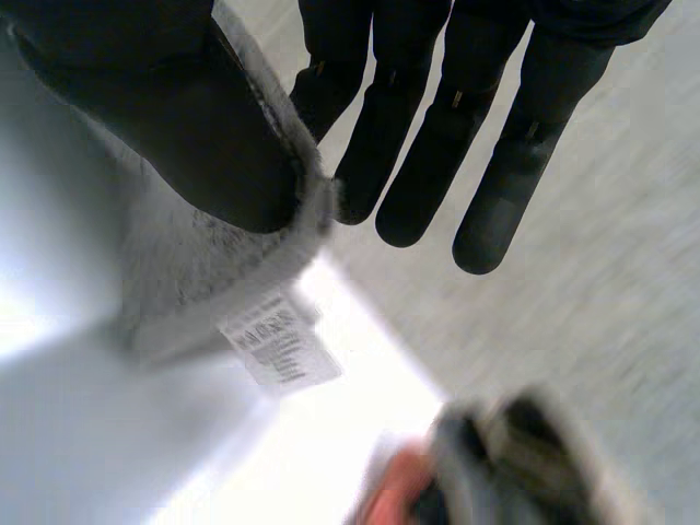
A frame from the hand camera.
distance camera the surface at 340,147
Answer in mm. Estimated at 573 mm.
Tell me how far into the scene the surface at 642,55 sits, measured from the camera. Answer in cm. 48.1 cm.
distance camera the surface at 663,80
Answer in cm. Depth: 48.1 cm.
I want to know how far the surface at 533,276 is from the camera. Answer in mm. It's roughly 560 mm from the lens.
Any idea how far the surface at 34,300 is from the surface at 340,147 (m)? Roughly 0.404 m.
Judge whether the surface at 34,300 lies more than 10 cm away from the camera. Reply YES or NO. YES
